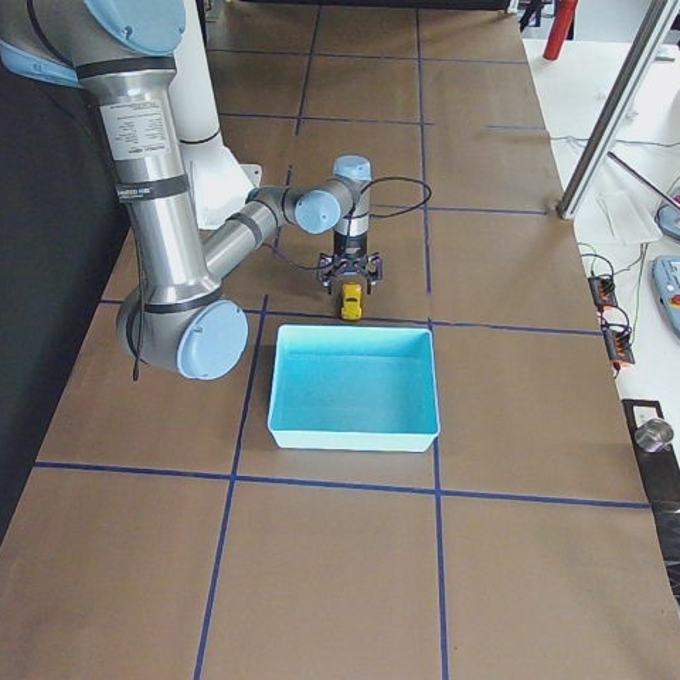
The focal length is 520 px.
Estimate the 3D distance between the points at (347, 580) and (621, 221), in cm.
131.9
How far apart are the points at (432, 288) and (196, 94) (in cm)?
71.3
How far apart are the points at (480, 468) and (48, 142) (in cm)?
114.1
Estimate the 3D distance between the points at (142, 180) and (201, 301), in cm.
16.8
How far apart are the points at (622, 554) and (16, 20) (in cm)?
122.7
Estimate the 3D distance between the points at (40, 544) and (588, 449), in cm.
106.4
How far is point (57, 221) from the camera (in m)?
1.216
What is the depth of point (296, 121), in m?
1.706
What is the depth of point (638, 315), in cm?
135.8
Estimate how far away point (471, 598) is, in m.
0.901
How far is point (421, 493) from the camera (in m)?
1.006
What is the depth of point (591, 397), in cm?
112.4
